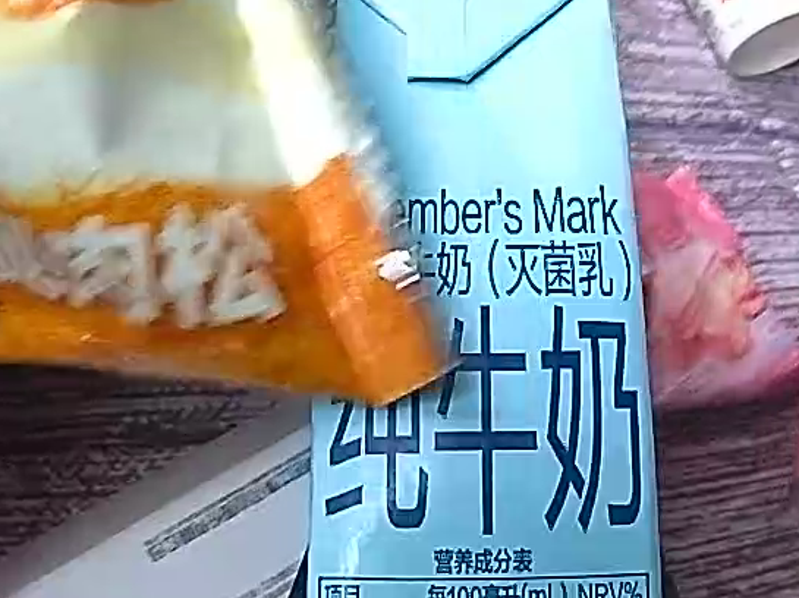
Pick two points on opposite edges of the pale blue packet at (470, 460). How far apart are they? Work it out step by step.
Physical size ~ 3.5 cm
Edge pixels: (314, 462), (652, 458)
Size in pixels = sqrt((652 - 314)**2 + (462 - 458)**2) = 338 px
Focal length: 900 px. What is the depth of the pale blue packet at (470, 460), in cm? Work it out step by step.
Depth = focal length * physical size / size in pixels = 900 * 3.5 / 338 = 9.3 cm
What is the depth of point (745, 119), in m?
0.28
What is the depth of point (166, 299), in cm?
7.3
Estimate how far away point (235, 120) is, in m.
0.08
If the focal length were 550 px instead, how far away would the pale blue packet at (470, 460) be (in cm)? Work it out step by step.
Depth = focal length * physical size / size in pixels = 550 * 3.5 / 338 = 5.7 cm
